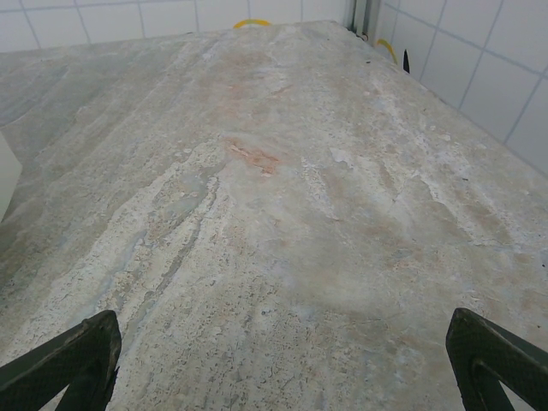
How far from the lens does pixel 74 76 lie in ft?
1.145

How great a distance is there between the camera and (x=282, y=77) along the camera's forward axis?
1.108 feet

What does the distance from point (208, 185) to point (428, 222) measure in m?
0.137

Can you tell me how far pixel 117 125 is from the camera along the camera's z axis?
27.5cm

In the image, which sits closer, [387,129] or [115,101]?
[387,129]

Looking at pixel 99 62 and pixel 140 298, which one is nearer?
pixel 140 298

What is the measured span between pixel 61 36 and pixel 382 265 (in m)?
0.494

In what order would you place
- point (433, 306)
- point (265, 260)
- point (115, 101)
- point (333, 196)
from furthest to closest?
point (115, 101)
point (333, 196)
point (265, 260)
point (433, 306)

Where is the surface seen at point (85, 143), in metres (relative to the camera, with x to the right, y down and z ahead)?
(-0.149, -0.048, 0.258)

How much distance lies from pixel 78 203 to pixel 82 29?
347 mm

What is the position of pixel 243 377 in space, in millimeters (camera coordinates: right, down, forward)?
(-13, 69, 133)

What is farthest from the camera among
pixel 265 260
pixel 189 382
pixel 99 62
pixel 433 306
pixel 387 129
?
pixel 99 62

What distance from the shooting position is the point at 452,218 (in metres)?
0.195

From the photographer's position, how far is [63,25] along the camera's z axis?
0.425m

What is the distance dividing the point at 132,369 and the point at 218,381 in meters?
0.036

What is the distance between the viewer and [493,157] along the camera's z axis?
9.35 inches

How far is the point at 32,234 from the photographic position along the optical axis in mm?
190

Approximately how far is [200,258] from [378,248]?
0.094 m

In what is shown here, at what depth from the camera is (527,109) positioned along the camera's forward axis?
0.970 ft

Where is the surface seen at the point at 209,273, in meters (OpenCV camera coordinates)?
(-0.034, 0.034, 0.169)

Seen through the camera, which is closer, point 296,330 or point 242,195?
point 296,330

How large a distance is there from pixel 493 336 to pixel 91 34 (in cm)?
53.5

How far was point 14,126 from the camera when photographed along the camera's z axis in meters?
0.277
